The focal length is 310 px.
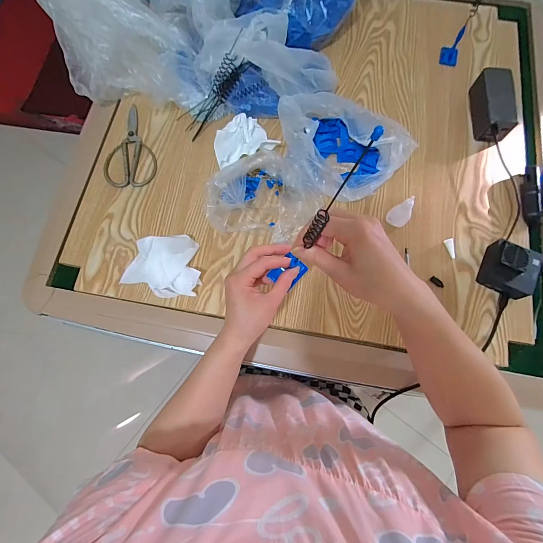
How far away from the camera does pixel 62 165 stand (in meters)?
1.945

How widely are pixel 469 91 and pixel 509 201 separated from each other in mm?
253

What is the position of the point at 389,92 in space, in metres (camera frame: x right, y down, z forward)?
(0.240, -0.365, 0.659)

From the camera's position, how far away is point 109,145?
0.610m

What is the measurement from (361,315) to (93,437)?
1313 millimetres

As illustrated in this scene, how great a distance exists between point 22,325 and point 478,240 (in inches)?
71.08

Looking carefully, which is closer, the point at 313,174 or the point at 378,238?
the point at 378,238

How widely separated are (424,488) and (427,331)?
6.55 inches

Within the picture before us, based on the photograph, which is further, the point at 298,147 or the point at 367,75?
the point at 367,75

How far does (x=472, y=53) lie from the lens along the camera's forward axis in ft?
2.274

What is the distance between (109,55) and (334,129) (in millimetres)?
428

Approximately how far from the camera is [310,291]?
1.706ft

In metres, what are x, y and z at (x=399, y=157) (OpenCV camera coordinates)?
(0.205, -0.181, 0.511)

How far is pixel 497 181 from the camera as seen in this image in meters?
0.589

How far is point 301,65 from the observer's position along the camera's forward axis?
58.4cm

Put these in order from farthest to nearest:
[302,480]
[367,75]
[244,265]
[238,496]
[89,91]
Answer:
1. [367,75]
2. [89,91]
3. [244,265]
4. [302,480]
5. [238,496]

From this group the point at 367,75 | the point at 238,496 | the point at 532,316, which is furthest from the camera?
the point at 367,75

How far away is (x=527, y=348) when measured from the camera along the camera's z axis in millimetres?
503

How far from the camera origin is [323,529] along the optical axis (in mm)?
233

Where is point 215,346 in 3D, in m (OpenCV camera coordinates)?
(-0.068, 0.092, 0.373)

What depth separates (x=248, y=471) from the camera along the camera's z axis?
28.1cm

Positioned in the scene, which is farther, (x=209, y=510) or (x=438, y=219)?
(x=438, y=219)

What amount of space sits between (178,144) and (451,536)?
0.677m
